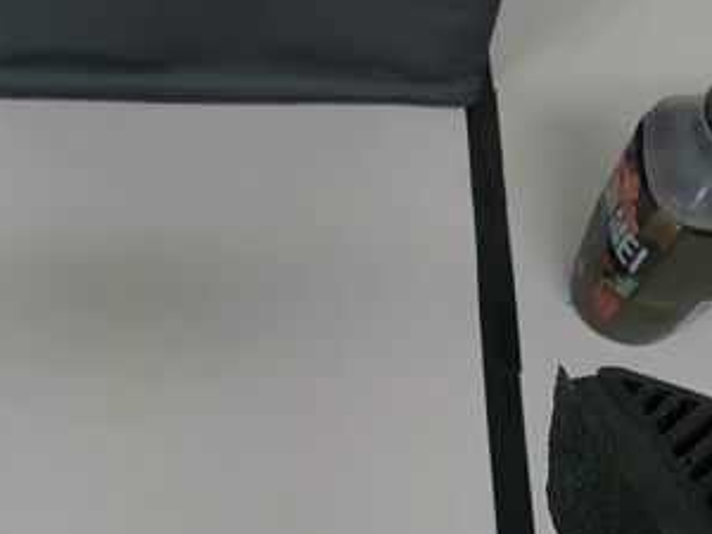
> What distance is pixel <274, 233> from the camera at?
0.508 m
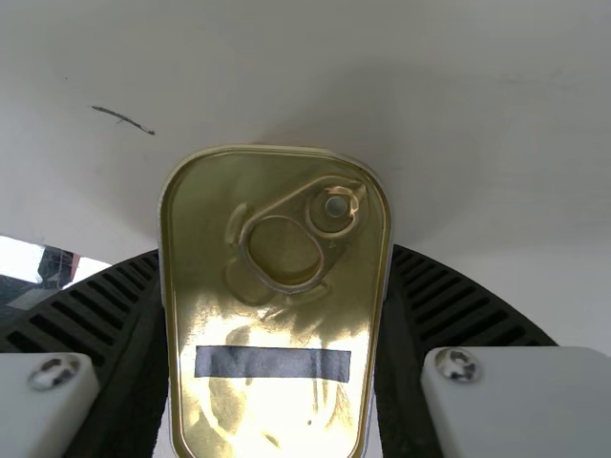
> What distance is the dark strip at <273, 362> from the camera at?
0.093 m
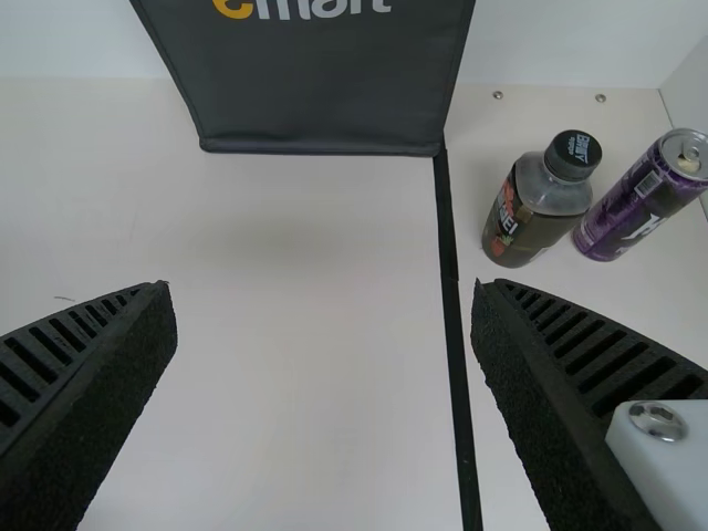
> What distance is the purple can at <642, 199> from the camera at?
0.392 m
